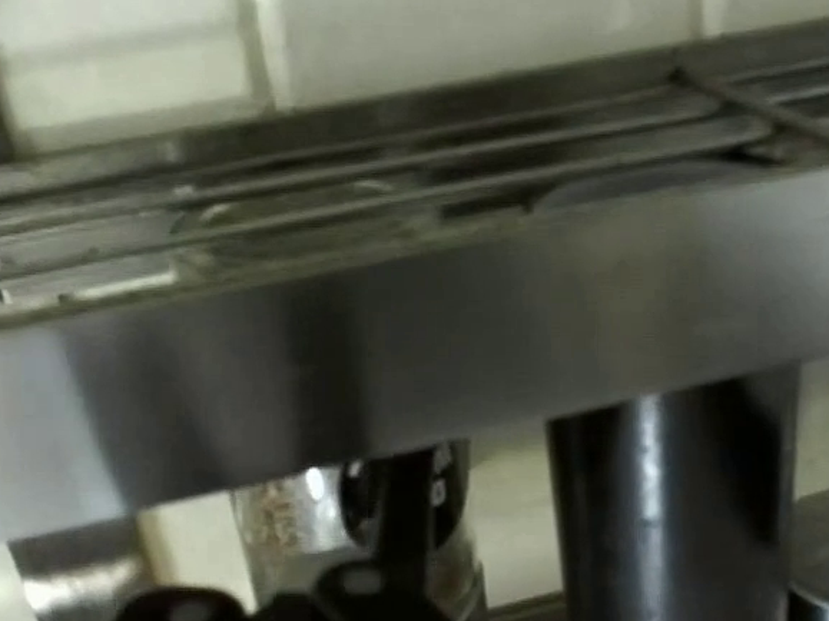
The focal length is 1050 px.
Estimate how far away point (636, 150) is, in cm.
16.9
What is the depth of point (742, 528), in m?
0.156
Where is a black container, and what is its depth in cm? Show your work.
Location: (673, 565)
Endpoints: (563, 576), (782, 551)
Span in pixels = √((782 − 563)² + (576 − 551)²) = 220 px
Physical span ≈ 3.4 cm
Distance = focal length × physical span ÷ span in pixels = 1050 × 3.4 ÷ 220 = 16.2 cm
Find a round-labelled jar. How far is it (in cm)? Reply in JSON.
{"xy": [292, 535], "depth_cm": 17.1}
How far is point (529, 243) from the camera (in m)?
0.116
